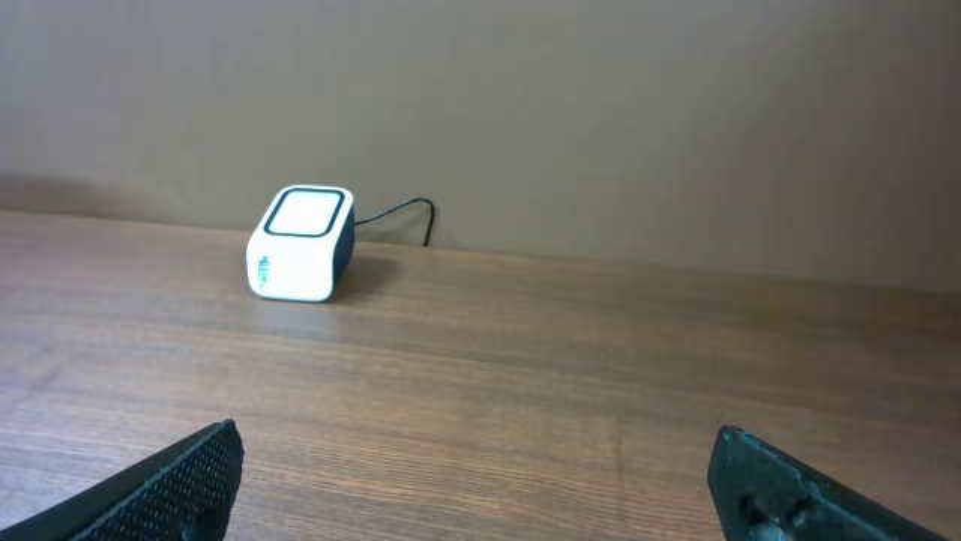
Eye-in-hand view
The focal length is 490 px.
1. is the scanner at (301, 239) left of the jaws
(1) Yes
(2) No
1
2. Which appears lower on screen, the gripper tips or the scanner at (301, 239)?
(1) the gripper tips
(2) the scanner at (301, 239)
1
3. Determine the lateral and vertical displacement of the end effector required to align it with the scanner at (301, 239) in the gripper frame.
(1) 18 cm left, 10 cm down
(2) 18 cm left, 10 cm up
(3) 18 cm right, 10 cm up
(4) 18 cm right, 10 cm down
1
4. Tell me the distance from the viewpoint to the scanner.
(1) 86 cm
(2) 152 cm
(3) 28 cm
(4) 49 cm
4
